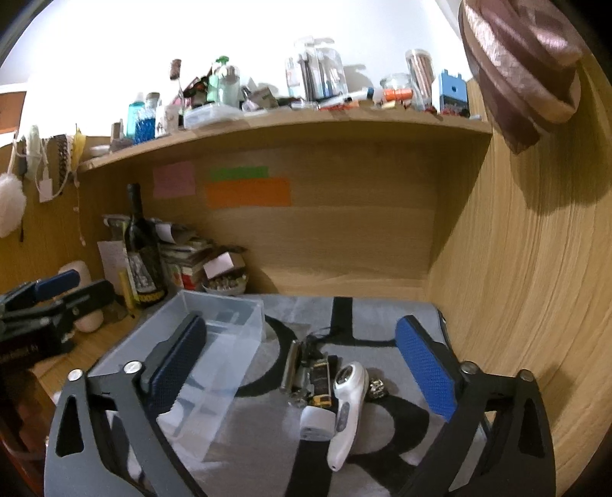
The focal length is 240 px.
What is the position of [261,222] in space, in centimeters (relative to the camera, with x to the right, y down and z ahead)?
(-8.6, -7.0, 52.7)

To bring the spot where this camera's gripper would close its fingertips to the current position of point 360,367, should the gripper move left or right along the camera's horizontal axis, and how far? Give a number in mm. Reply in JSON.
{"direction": "right", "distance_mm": 78}

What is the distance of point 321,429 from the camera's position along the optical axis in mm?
195

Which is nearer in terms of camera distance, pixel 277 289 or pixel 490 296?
pixel 490 296

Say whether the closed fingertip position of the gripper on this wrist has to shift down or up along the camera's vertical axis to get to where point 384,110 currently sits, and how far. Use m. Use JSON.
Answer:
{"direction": "up", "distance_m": 0.201}

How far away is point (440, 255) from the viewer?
415mm

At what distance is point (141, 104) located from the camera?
1.223 feet

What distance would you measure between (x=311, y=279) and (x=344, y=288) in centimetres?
8.0

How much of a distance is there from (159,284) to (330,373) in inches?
14.83

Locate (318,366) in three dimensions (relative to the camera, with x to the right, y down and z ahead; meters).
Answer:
(0.028, 0.164, 0.313)

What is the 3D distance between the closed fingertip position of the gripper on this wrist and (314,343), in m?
0.262

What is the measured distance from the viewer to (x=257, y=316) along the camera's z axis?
1.155ft

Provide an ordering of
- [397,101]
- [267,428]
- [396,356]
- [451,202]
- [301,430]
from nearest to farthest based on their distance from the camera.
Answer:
1. [301,430]
2. [267,428]
3. [397,101]
4. [396,356]
5. [451,202]

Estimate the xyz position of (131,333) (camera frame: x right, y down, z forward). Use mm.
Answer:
(-340, 162, 368)

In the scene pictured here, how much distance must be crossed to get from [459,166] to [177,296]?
0.539m

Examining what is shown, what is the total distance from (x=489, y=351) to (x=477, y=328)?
4.7 centimetres

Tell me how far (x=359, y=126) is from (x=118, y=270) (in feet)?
1.966

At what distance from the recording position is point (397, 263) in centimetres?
49.9

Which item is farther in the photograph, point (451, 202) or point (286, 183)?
point (286, 183)

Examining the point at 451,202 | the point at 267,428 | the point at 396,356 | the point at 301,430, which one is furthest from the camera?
the point at 451,202

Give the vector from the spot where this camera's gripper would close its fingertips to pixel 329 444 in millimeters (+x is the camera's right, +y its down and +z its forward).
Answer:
(32, 172, 63)

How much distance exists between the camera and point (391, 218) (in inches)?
18.55

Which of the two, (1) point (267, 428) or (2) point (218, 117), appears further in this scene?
(2) point (218, 117)

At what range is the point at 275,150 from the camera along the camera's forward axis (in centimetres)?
46.7

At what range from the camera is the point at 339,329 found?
1.350 feet

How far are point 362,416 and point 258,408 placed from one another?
132mm

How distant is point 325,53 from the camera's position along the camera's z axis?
346 millimetres
